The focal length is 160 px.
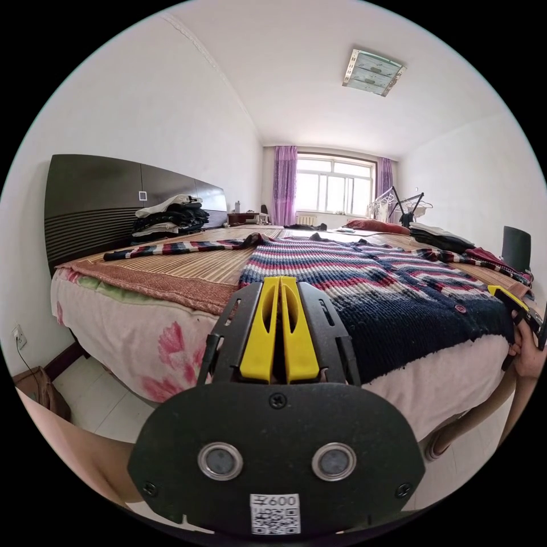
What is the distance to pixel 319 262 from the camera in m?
0.349

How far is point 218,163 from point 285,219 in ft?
9.057

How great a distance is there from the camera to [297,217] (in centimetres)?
460.9

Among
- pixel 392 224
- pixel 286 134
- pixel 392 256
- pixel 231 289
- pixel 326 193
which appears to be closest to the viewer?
pixel 231 289

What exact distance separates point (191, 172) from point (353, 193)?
175.61 inches

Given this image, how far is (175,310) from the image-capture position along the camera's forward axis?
0.180 m

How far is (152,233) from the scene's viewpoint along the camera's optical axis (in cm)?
81.5

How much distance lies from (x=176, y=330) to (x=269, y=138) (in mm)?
5175

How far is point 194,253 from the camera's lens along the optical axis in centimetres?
43.4

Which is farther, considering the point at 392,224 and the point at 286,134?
the point at 286,134

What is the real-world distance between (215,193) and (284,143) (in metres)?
3.305

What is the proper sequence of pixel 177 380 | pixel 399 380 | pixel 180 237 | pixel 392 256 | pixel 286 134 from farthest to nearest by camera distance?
pixel 286 134 > pixel 180 237 > pixel 392 256 > pixel 177 380 > pixel 399 380

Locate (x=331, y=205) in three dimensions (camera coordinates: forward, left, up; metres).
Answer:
(4.417, -1.714, 2.182)

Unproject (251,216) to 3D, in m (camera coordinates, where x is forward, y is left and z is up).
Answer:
(2.643, 0.413, 1.068)

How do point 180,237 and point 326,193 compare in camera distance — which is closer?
point 180,237

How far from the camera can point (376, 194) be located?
379.4 centimetres

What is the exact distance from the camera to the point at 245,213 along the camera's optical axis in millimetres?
2629

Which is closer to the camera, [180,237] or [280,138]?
[180,237]

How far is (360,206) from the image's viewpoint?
13.893 ft

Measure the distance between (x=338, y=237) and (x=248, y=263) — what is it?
2.556 ft

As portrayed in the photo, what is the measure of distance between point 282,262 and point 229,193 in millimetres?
2864

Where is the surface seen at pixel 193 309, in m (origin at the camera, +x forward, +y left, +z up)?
(0.187, 0.105, -0.040)

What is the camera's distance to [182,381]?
0.152 m
